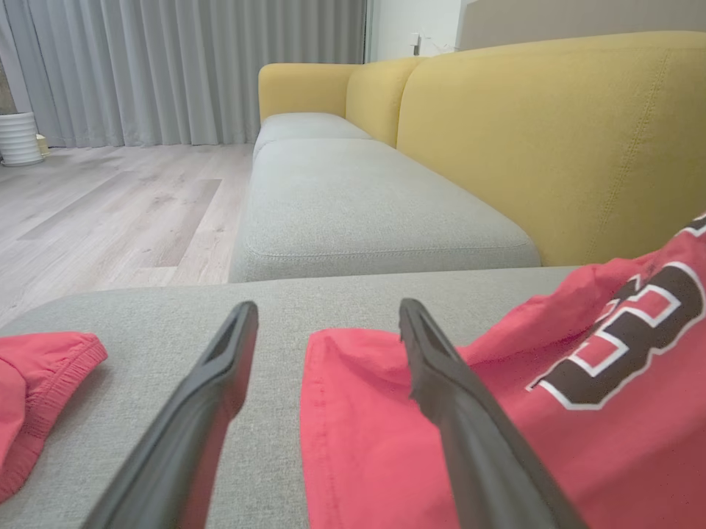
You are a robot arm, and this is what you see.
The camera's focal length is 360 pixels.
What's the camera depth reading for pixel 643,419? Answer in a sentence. In camera coordinates, pixel 643,419 has a depth of 15.5 cm.
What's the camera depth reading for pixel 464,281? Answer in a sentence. In camera coordinates, pixel 464,281 has a depth of 44.3 cm.
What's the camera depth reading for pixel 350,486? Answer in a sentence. In camera coordinates, pixel 350,486 has a depth of 19.4 cm.
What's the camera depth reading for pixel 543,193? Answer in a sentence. In camera coordinates, pixel 543,193 has a depth of 72.8 cm.
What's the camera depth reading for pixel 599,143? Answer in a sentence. In camera coordinates, pixel 599,143 has a depth of 60.9 cm.
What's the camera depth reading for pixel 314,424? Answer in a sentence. In camera coordinates, pixel 314,424 has a depth of 22.8 cm.
